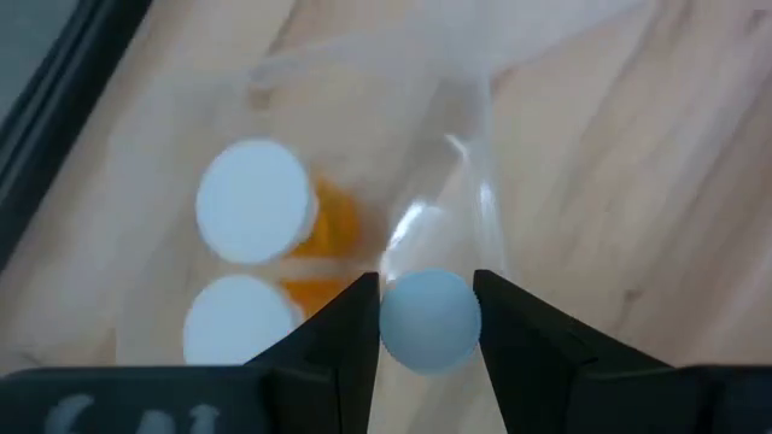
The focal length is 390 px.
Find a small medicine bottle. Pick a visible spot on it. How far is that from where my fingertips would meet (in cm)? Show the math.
Where the fingertips would meet: at (425, 289), depth: about 11.0 cm
Small medicine bottle: at (430, 318), depth: about 9.7 cm
Ahead = object depth - fingertip depth = 9.7 - 11.0 = -1.3 cm
Right of the fingertips: about 0.0 cm
Down from the fingertips: about 0.5 cm
Total distance = sqrt(ahead^2 + right^2 + down^2) = sqrt((-1.3)^2 + 0.0^2 + 0.5^2) = 1.4 cm
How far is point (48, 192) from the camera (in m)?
0.251
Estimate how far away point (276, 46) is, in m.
0.225
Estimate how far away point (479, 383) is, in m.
0.182
